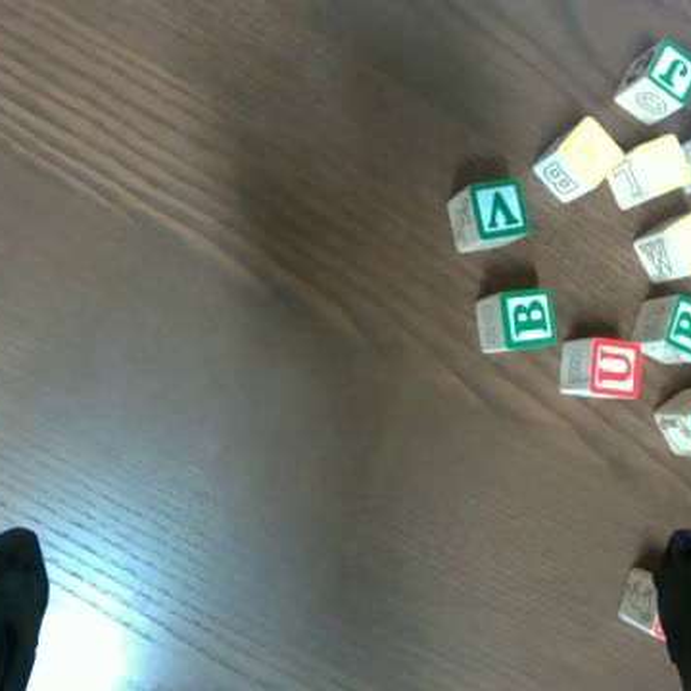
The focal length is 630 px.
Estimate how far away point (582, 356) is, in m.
0.340
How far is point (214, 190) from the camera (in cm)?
32.6
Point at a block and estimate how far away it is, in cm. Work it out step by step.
Position in the image: (574, 166)
Edges: (557, 139), (599, 181)
Size in pixels = sqrt((599 - 557)^2 + (181 - 139)^2) = 59 px
True size ≈ 3.3 cm
Distance from the camera = focal length * true size / size in pixels = 630 * 3.3 / 59 = 35.2 cm
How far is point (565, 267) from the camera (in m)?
0.365
